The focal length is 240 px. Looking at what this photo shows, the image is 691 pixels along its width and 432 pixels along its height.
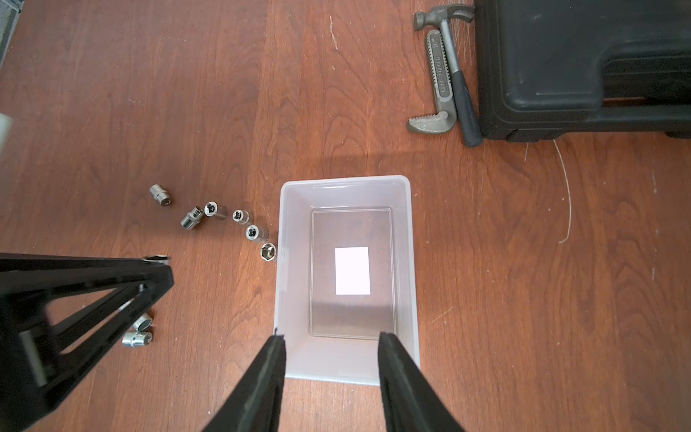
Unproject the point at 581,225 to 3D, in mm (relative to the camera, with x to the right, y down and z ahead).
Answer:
(241, 12, 235)

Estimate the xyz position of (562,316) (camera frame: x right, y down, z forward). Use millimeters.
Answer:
(212, 90, 223)

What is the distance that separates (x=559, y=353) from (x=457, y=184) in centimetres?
16.8

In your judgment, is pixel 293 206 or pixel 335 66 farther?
pixel 335 66

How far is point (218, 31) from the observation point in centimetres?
36.6

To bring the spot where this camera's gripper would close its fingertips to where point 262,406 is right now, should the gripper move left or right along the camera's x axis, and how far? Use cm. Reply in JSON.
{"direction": "left", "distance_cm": 2.0}

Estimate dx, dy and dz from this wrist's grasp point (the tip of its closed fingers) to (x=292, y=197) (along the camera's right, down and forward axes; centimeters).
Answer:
(-3.8, -6.3, 12.6)

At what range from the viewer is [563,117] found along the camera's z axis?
0.205 meters

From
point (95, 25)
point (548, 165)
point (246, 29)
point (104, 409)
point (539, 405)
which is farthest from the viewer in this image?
point (95, 25)

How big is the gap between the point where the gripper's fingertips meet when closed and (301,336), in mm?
152

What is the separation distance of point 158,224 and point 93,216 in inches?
4.36

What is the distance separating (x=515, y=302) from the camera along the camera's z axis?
231 millimetres

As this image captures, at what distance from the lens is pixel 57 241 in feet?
1.131

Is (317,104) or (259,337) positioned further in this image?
(317,104)

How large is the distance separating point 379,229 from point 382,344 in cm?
17.5

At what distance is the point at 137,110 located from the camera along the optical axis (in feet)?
1.196

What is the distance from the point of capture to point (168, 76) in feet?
1.199

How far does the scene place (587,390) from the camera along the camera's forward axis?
0.210 m

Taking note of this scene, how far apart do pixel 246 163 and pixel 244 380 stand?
0.275 m

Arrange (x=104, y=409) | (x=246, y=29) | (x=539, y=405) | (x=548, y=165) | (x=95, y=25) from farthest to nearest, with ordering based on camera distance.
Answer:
(x=95, y=25), (x=246, y=29), (x=104, y=409), (x=548, y=165), (x=539, y=405)

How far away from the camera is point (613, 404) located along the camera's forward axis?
0.206 meters

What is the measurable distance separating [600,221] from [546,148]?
0.081 metres

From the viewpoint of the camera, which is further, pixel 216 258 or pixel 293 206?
pixel 216 258

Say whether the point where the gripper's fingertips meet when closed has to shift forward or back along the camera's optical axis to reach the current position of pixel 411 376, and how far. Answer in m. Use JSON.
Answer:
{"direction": "back", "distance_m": 0.025}

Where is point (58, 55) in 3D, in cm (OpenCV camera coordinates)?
(-48.8, -25.9, 42.9)

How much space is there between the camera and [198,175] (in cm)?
31.9

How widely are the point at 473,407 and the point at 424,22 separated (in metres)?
0.389
